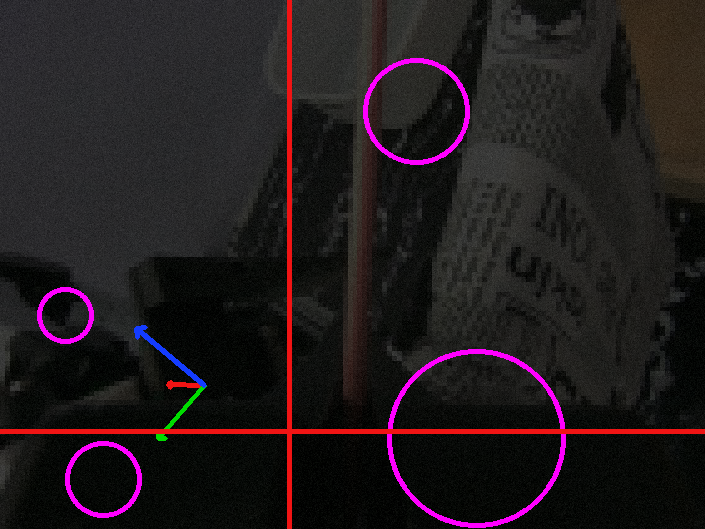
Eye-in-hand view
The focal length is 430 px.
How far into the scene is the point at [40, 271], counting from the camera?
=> 45.0 centimetres.
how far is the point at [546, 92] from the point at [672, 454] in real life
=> 42.0 centimetres.
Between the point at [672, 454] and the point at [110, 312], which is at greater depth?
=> The point at [110, 312].
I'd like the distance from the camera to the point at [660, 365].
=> 43.2 centimetres.
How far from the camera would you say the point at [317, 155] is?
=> 80.6 centimetres.
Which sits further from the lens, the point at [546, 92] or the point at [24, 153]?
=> The point at [24, 153].
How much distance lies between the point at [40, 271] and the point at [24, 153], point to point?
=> 33.0 centimetres.
